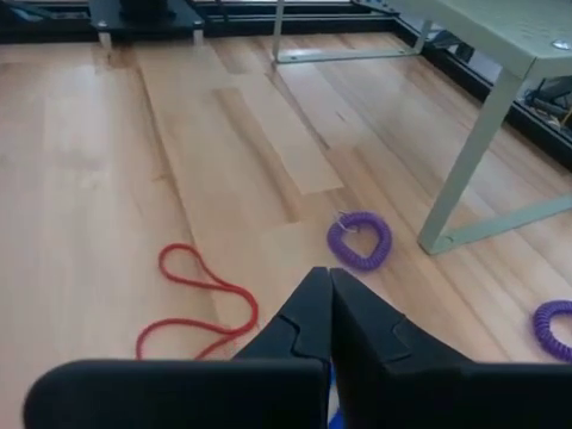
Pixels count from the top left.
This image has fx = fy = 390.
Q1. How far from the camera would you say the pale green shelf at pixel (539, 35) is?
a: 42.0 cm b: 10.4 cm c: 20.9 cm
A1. c: 20.9 cm

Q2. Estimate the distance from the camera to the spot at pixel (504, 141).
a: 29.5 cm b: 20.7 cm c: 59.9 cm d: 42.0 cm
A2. d: 42.0 cm

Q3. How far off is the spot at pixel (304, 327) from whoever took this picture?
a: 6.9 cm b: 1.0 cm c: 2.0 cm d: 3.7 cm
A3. a: 6.9 cm

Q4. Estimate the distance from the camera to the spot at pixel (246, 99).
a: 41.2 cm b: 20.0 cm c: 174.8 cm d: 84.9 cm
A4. a: 41.2 cm

